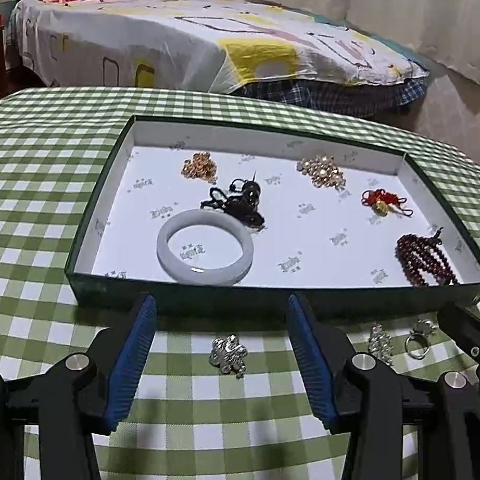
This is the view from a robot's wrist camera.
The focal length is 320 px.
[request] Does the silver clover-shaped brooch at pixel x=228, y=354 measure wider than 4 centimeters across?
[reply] no
